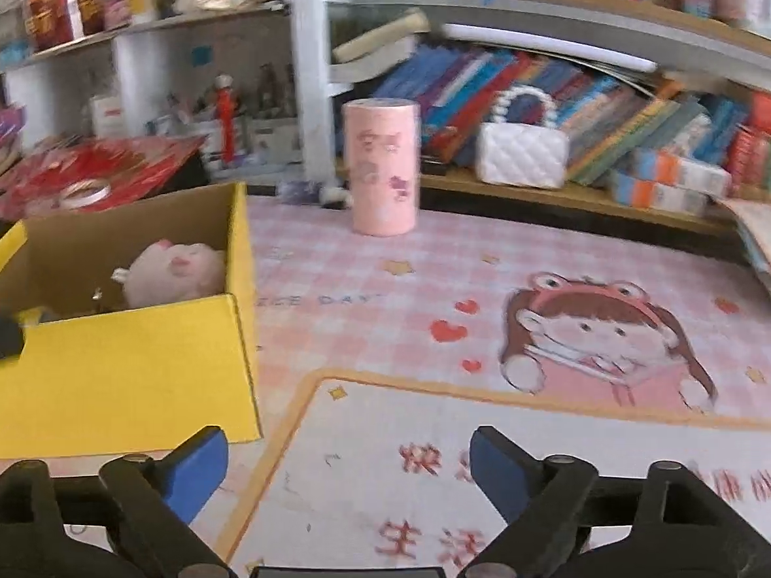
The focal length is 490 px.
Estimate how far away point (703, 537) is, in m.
0.054
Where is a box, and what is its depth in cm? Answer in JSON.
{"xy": [136, 380], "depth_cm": 28.5}
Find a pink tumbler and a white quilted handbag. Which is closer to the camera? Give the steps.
Pink tumbler: pixel (380, 129), depth: about 53.2 cm
White quilted handbag: pixel (518, 153), depth: about 61.5 cm
Depths: 53.2 < 61.5
Answer: pink tumbler
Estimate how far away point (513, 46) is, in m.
0.589
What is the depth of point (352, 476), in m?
0.305
